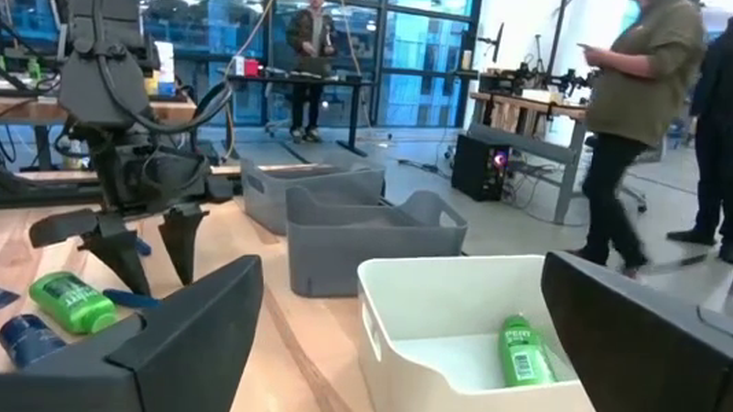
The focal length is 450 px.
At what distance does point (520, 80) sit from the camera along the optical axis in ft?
10.424

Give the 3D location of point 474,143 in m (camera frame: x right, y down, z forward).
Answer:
(0.768, -0.445, 3.173)

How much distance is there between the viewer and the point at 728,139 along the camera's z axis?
94.14 inches

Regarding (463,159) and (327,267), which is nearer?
(327,267)

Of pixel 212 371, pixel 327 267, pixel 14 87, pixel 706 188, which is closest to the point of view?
pixel 212 371

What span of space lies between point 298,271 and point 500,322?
20.3 cm

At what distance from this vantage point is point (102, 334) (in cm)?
6.7

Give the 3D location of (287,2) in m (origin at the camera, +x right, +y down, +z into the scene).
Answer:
(-0.691, -1.789, 3.910)

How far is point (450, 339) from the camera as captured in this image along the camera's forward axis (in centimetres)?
41.0

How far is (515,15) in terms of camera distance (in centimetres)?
421.7

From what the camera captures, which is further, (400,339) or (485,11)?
(485,11)

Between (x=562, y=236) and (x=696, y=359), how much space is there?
290.1 centimetres

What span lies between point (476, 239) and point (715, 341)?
2598 mm

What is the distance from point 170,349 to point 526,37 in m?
4.718

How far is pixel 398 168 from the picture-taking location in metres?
3.779

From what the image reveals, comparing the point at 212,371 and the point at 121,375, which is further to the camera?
the point at 212,371

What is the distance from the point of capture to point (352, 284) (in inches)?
18.34

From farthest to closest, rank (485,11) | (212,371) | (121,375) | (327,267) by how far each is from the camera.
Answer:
(485,11) → (327,267) → (212,371) → (121,375)

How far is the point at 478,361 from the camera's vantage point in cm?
38.7

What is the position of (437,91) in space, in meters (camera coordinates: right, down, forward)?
(0.755, -1.222, 4.754)

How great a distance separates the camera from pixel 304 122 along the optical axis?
4259 mm

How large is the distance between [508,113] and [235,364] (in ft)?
11.068

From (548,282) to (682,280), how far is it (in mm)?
2719
